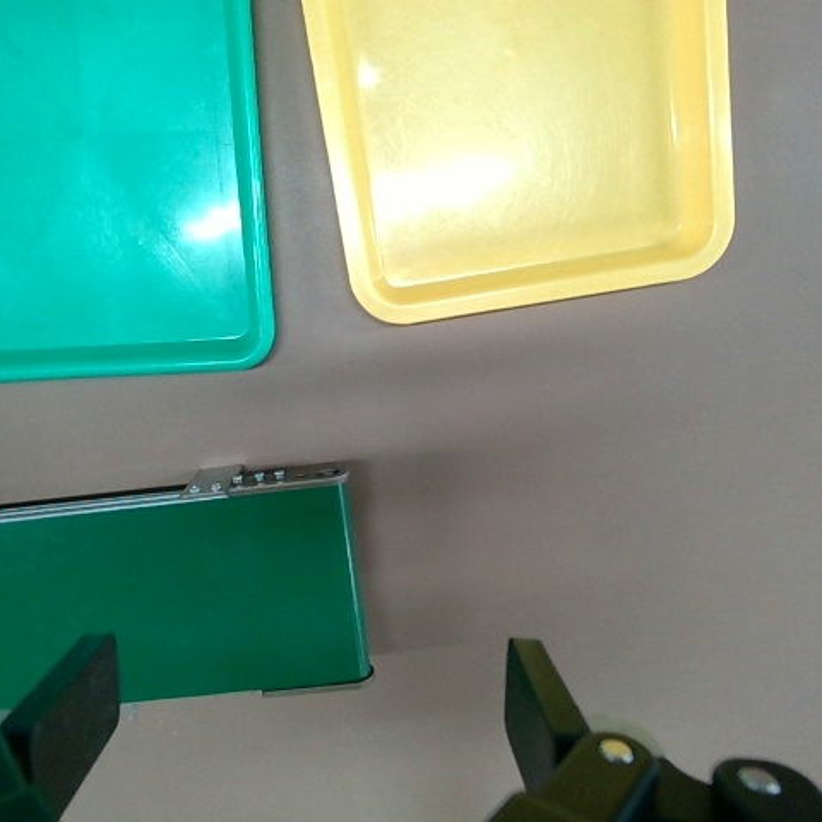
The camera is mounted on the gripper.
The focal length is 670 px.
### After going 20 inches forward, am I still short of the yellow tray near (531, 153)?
no

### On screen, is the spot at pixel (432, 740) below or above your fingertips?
below

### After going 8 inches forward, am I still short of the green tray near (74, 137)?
yes

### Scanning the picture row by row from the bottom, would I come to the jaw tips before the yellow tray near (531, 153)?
yes

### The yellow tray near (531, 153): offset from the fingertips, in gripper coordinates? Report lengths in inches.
5.2 inches to the right / 8.2 inches up / 12.8 inches forward

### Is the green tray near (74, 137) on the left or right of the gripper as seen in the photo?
left

